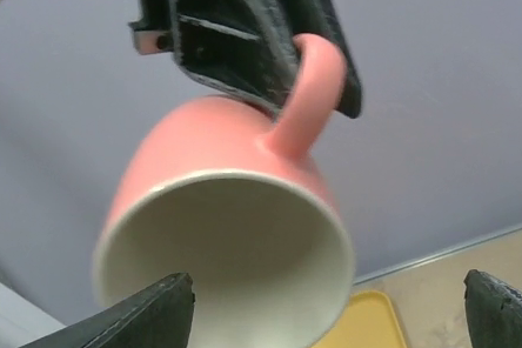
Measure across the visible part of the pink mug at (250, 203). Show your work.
True size ≈ 6.3 cm
Opposite edges: (111, 210), (332, 200)
Size in the image = sqrt((332 - 111)^2 + (210 - 200)^2) = 221 px
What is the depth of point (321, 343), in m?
0.62
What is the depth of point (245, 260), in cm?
18.3
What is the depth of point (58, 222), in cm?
68.3
